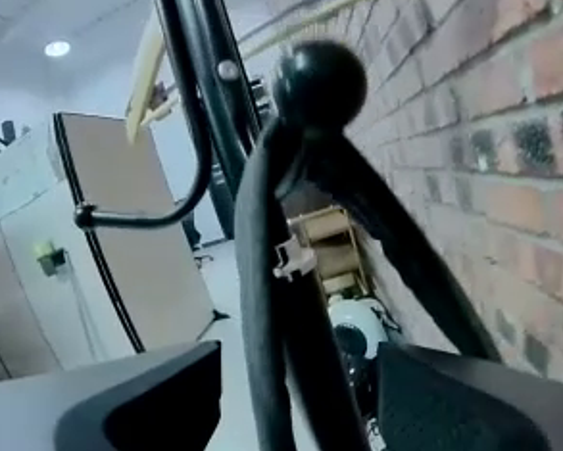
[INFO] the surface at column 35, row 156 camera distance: 1.5 m.
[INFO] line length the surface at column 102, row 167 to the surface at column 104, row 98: 4.0 m.
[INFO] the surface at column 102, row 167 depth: 1.7 m.
